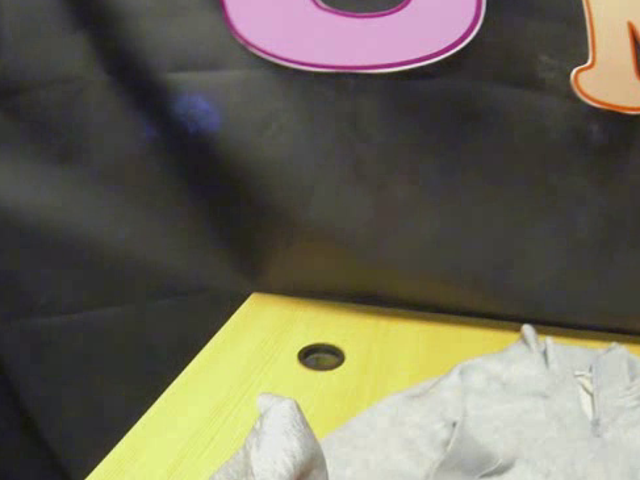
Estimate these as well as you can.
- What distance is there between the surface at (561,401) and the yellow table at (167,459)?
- approx. 14.7 inches
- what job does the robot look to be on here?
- probably handling or folding clothing
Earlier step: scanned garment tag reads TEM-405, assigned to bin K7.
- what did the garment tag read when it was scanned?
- The garment tag read TEM-405.
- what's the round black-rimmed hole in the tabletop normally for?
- passing cables through
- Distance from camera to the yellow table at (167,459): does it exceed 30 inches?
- no
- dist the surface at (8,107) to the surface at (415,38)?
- approx. 19.1 inches
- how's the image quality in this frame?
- It's a bit soft and grainy, with the tabletop bright and the backdrop dark.
